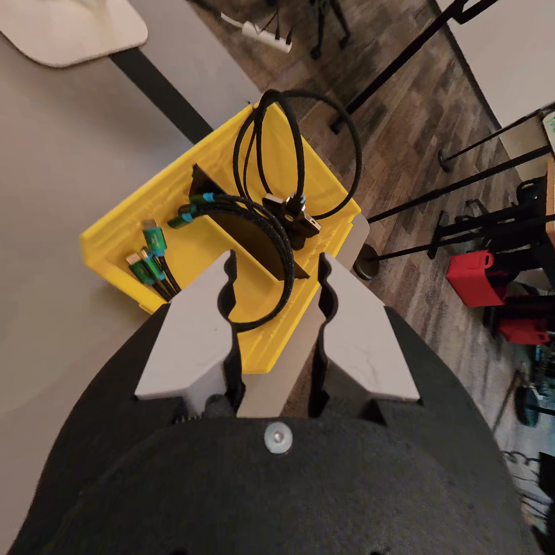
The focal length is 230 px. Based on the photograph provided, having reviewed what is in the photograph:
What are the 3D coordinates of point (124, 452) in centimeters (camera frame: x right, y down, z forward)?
(-3.3, 3.8, 5.0)

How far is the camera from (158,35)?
0.349 metres

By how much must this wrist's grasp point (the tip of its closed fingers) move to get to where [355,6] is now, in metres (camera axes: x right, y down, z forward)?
(0.659, -2.261, 1.805)

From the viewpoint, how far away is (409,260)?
1809 mm

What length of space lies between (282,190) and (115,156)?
0.240m

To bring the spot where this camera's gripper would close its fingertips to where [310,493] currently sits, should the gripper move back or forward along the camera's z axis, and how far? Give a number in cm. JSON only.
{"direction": "back", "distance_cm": 11.0}

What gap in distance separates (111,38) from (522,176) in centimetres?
539.8

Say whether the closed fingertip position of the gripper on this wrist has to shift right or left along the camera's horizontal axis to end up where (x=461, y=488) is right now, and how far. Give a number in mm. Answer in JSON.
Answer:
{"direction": "right", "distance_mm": 35}

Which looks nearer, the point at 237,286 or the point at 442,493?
the point at 442,493

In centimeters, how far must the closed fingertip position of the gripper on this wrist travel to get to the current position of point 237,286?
21.1

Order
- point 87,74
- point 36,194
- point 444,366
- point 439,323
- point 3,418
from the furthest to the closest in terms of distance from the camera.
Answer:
1. point 439,323
2. point 87,74
3. point 36,194
4. point 3,418
5. point 444,366

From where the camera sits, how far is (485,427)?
2.18 inches

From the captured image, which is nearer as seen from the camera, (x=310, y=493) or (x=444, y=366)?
(x=310, y=493)

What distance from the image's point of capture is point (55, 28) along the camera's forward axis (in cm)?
28.2

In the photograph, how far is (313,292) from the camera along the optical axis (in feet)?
0.972

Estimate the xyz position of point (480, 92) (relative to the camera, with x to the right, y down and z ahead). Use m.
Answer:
(2.731, -2.486, 3.136)

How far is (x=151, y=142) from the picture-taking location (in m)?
0.323

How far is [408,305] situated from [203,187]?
180.2cm

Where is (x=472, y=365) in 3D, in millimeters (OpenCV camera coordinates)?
(1729, 779, 2062)

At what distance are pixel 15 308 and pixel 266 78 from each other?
164.2 centimetres

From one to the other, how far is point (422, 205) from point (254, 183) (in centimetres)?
215.8

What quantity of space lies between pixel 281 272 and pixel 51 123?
0.330 m

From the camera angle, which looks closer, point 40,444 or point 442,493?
point 442,493

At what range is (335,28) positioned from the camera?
1.764m

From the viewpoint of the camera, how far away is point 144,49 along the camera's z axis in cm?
33.6

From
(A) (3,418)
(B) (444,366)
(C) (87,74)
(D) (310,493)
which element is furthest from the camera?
(C) (87,74)

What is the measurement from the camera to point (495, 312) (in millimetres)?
2431
